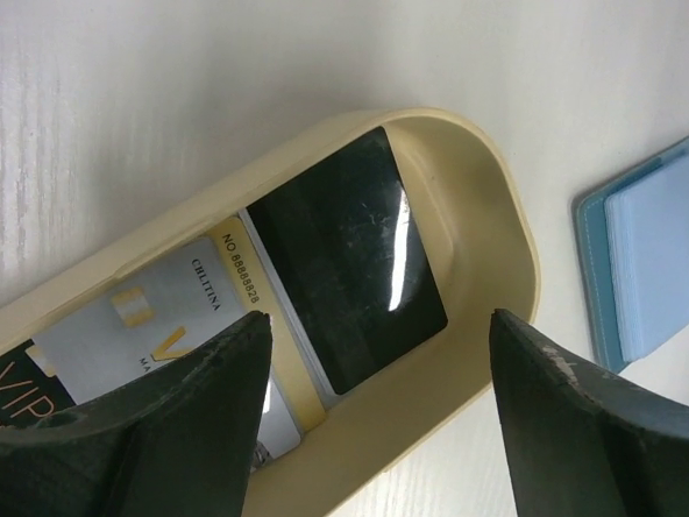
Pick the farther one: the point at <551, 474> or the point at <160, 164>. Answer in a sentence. The point at <160, 164>, it's more distant.
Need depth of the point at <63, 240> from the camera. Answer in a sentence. The depth is 15.1 cm.
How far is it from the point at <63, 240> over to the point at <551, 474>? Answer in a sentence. They're about 14.1 cm apart.
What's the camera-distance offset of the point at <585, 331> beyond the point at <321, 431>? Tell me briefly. by 6.0 cm
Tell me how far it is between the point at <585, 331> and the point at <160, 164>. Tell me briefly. roughly 21.0 cm
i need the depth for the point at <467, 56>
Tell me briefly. Roughly 18.3 cm.
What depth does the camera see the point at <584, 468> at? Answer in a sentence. The point at <584, 468> sits about 7.6 cm away.
